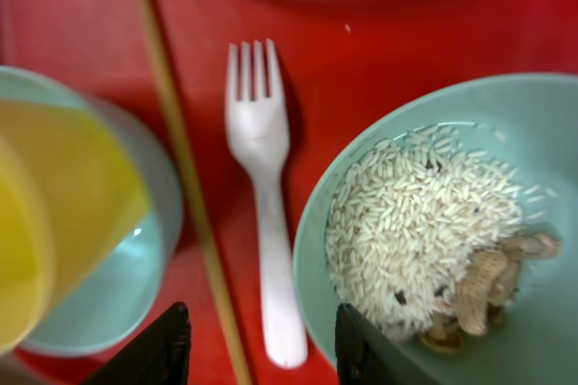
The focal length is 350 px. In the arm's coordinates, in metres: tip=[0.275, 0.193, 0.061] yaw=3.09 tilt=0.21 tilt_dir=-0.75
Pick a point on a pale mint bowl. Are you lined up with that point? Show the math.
Pale mint bowl: at (545, 108)
Spot straight below the gripper: (287, 226)
Error right in the picture: about 0.076 m
Error up in the picture: about 0.056 m
Picture right, in the arm's axes = (cos(yaw), sin(yaw)) = (cos(3.09), sin(3.09)) = (-0.999, 0.052)
Picture up, in the arm's axes = (-sin(yaw), cos(yaw)) = (-0.052, -0.999)
Move = error right * picture right + error up * picture up = 0.076 * (-0.999, 0.052) + 0.056 * (-0.052, -0.999) = (-0.079, -0.052) m
Goal = tip + move = (0.275, 0.193) + (-0.079, -0.052) = (0.196, 0.141) m
Distance to move = sqrt((-0.079)^2 + (-0.052)^2) = 0.095 m
Lined up (within 0.02 m)? 0.095 >= 0.02, so no
